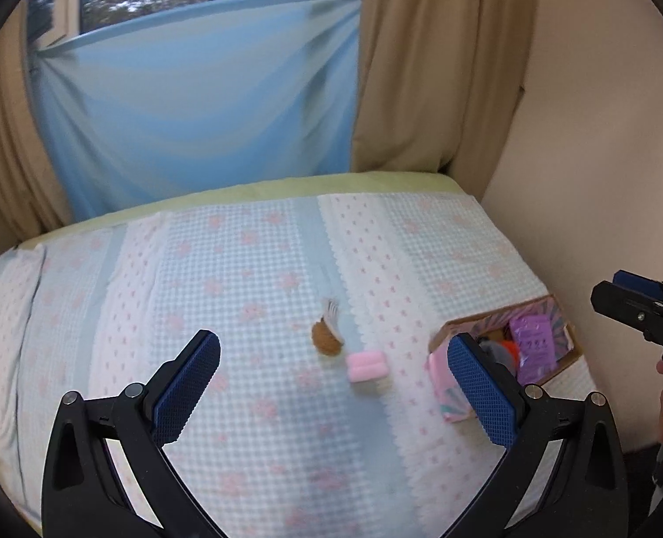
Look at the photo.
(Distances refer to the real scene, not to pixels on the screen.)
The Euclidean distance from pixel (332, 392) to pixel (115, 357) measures 453 millimetres.
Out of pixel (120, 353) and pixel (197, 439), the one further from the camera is pixel (120, 353).
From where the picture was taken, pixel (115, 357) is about 410 millimetres away.
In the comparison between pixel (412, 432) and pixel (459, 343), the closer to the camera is pixel (459, 343).
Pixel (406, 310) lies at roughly 526 millimetres from the camera.
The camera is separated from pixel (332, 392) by 423 millimetres.
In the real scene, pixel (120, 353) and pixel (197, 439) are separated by 248 millimetres, point to point.
